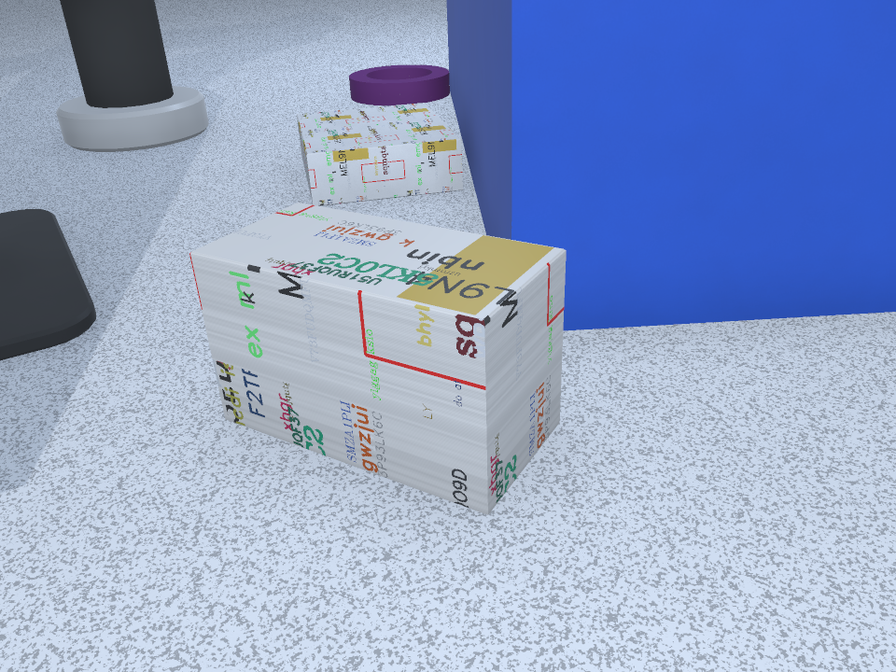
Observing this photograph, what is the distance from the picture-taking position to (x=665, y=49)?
317 mm

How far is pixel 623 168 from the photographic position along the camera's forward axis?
340 mm

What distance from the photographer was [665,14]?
310 mm

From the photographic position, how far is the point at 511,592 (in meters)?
0.23

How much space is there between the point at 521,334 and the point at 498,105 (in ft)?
0.54

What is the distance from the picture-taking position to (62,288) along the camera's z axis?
42.2 cm

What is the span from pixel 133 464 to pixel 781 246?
0.988ft

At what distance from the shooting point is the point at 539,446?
0.967 ft

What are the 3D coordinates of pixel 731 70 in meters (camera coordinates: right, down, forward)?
(0.119, -0.112, 0.322)

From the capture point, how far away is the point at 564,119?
328 millimetres

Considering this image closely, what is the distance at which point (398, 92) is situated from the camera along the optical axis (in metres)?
0.84

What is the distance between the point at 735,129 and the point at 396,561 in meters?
0.23

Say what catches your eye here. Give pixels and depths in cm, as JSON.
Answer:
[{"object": "box", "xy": [389, 344], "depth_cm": 25.2}]

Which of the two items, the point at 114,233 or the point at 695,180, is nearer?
the point at 695,180

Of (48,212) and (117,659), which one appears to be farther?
(48,212)

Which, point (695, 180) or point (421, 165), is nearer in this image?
point (695, 180)

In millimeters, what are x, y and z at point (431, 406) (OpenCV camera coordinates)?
(-5, 23, 254)

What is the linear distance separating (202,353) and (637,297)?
21.3cm
